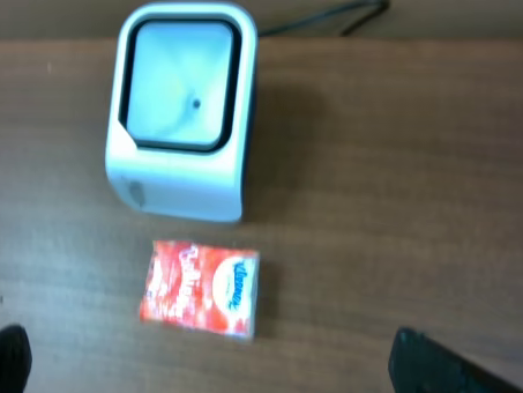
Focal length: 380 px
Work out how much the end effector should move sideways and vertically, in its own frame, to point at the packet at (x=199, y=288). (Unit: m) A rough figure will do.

left 0.01 m, down 0.07 m

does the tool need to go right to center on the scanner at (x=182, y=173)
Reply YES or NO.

NO

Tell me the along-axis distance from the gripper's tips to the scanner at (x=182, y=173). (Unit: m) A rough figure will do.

0.14 m

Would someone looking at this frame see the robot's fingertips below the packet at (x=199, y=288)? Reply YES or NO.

YES

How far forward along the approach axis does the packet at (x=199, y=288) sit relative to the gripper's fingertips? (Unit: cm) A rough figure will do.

12 cm

